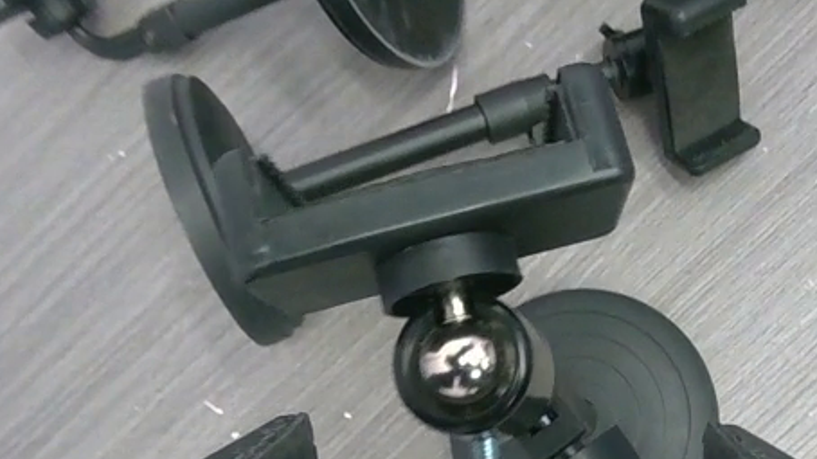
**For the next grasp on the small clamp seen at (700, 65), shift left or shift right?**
Right

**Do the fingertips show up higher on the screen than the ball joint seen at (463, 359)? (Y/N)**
N

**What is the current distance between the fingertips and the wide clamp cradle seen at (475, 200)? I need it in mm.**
52mm

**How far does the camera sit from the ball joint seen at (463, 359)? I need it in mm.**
181mm

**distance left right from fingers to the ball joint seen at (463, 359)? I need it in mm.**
Left by 9mm

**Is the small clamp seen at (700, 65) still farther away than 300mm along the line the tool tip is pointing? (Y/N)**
N

